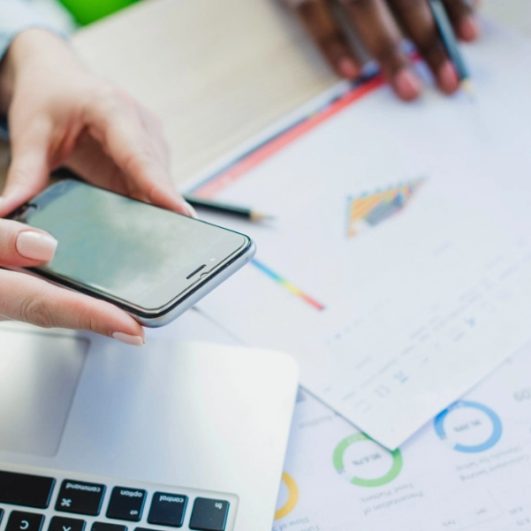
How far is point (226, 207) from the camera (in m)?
0.52
